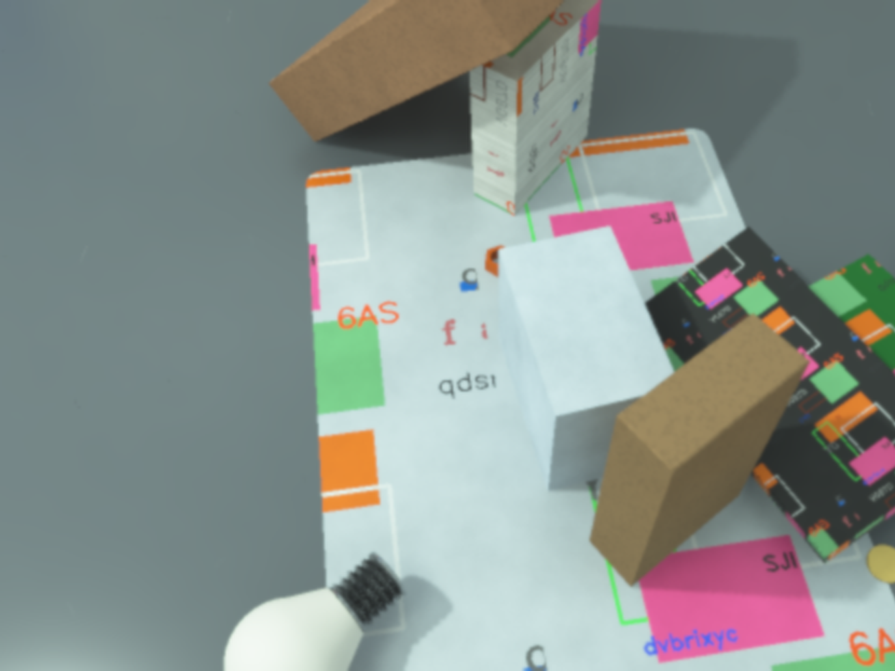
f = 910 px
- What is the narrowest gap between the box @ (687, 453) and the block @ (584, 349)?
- About 0.9 cm
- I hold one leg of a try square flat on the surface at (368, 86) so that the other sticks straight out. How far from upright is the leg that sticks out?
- About 90 degrees
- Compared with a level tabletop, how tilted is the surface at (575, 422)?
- About 90 degrees
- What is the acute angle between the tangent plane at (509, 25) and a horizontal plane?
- About 47 degrees
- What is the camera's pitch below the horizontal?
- About 56 degrees
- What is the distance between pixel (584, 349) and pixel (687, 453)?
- About 9.8 cm
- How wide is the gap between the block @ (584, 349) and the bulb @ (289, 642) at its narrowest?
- About 9.0 cm
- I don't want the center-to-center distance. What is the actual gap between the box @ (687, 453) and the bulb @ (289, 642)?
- About 9.3 cm
